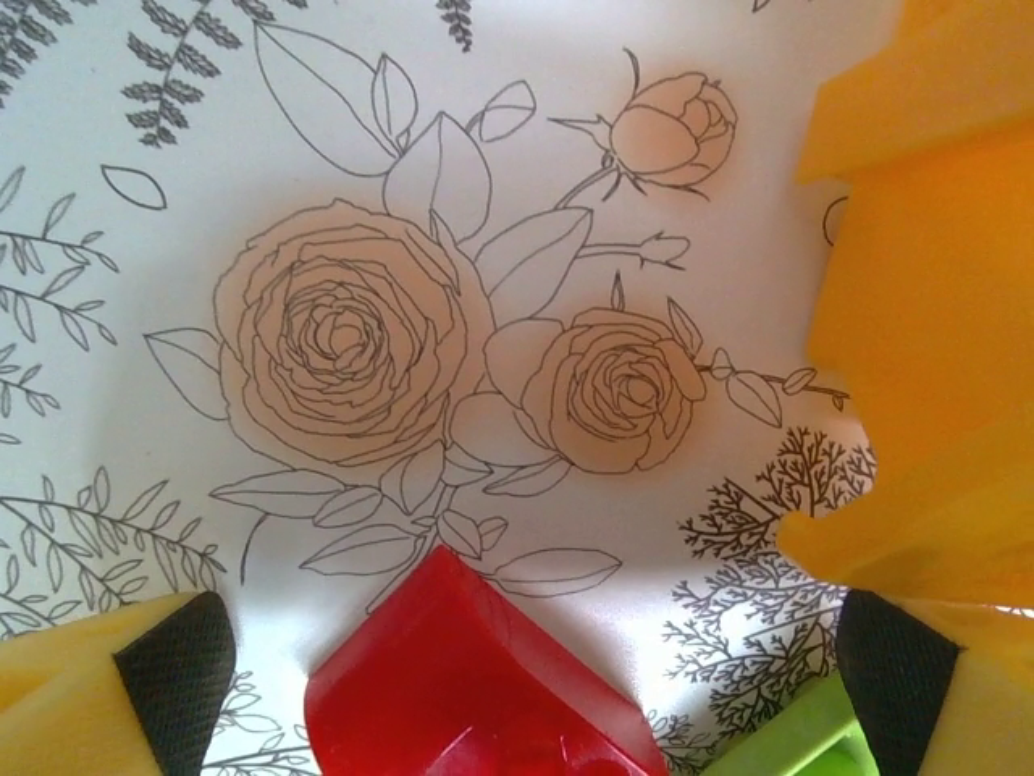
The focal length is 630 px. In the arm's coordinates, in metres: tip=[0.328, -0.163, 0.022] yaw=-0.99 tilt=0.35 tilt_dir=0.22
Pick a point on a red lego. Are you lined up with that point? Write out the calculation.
Red lego: at (469, 686)
Where the gripper would land: (534, 619)
Offset right in the image ≈ -0.010 m
Offset up in the image ≈ -0.006 m
Image right, in the arm's axes = (cos(yaw), sin(yaw)) = (cos(-0.99), sin(-0.99)) = (0.549, -0.836)
Image up, in the arm's axes = (-sin(yaw), cos(yaw)) = (0.836, 0.549)
Move = offset right × image right + offset up × image up = -0.010 × (0.549, -0.836) + (-0.006) × (0.836, 0.549) = (-0.011, 0.005) m
Goal = tip + move = (0.328, -0.163) + (-0.011, 0.005) = (0.317, -0.158) m
Distance to move = √((-0.011)² + 0.005²) = 0.012 m
Lined up (within 0.02 m)? 0.012 < 0.02, so yes
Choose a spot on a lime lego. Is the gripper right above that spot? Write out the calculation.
Lime lego: at (792, 736)
Where the gripper would land: (534, 619)
Offset right in the image ≈ 0.044 m
Offset up in the image ≈ -0.026 m
Image right, in the arm's axes = (cos(yaw), sin(yaw)) = (cos(-0.99), sin(-0.99)) = (0.549, -0.836)
Image up, in the arm's axes = (-sin(yaw), cos(yaw)) = (0.836, 0.549)
Move = offset right × image right + offset up × image up = 0.044 × (0.549, -0.836) + (-0.026) × (0.836, 0.549) = (0.002, -0.051) m
Goal = tip + move = (0.328, -0.163) + (0.002, -0.051) = (0.330, -0.214) m
Distance to move = √(0.002² + (-0.051)²) = 0.051 m
Lined up (within 0.02 m)? 0.051 ≥ 0.02, so no
